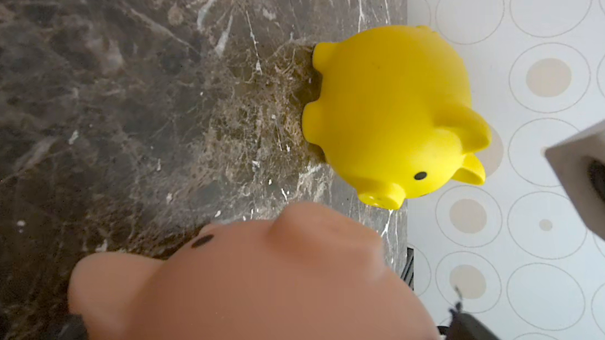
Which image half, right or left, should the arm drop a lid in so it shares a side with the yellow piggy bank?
right

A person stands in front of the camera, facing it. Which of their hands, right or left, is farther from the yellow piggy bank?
right

